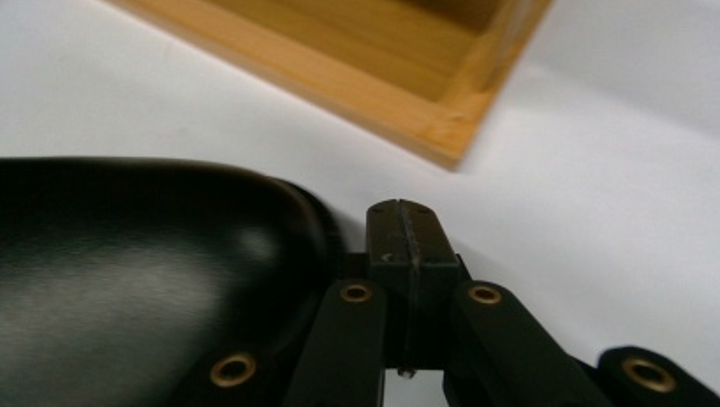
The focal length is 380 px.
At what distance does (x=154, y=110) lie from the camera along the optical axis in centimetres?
17.0

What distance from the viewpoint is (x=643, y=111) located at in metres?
0.165

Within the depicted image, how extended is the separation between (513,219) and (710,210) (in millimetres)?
75

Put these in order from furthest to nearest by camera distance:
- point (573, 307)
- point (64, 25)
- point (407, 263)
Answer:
point (64, 25) > point (573, 307) > point (407, 263)

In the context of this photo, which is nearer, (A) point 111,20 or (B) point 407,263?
(B) point 407,263

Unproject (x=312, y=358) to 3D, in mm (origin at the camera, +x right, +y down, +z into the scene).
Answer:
(-7, 23, 56)

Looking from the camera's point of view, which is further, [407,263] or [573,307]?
[573,307]

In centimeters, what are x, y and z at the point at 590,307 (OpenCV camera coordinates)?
(7.9, 3.5, 13.0)

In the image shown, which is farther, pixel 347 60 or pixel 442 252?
pixel 347 60

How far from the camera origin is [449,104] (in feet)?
0.512

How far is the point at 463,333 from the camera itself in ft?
0.215

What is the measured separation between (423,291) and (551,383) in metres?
0.030

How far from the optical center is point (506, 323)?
0.063 meters

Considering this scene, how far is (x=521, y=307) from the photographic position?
0.221ft

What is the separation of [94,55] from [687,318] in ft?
0.884

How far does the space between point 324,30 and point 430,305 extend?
0.152 metres

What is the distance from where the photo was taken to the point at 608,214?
145mm

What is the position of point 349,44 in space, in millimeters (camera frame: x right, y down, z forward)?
(-5, -74, 179)

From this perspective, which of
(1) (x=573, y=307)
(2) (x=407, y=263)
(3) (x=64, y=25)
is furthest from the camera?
(3) (x=64, y=25)

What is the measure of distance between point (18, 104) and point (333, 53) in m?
0.145

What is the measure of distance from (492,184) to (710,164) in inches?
3.52

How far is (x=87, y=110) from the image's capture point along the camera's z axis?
0.170 metres

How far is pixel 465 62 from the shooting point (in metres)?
0.166
